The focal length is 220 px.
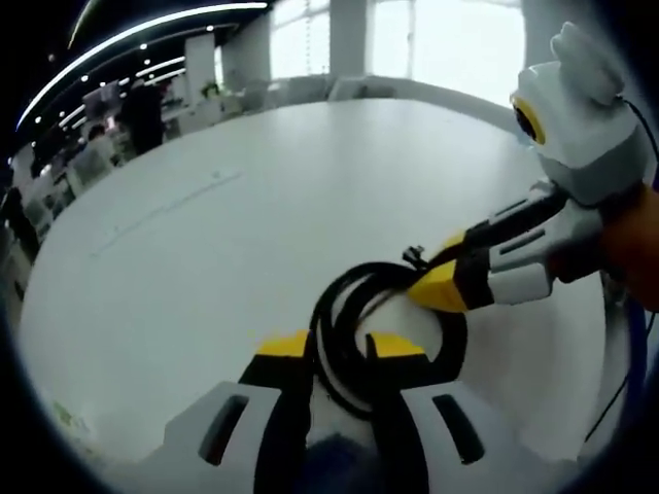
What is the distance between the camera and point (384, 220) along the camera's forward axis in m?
0.223

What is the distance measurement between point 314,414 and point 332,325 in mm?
58

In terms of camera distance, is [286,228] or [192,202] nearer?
[286,228]

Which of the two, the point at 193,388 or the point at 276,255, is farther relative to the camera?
the point at 276,255

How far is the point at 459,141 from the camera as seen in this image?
0.507m

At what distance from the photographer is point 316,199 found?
0.818 feet

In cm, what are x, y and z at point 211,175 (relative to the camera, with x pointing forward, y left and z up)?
(31.0, 21.1, 11.0)

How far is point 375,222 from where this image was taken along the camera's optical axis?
220 millimetres

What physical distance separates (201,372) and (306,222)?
0.541ft

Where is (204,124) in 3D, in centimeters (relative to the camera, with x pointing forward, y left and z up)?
(213.4, 172.3, 151.1)

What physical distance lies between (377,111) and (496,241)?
79.4 centimetres

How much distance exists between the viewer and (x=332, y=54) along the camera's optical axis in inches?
84.42

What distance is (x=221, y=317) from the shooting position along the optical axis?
0.137 m

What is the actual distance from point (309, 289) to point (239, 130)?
1.929ft

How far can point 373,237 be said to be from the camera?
204 millimetres

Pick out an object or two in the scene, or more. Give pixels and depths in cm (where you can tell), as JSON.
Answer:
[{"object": "white table", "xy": [257, 206], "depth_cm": 23.9}, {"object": "black cable", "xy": [340, 309]}]

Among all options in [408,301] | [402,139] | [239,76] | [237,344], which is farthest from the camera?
[239,76]

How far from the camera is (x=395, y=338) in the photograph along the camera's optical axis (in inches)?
3.91
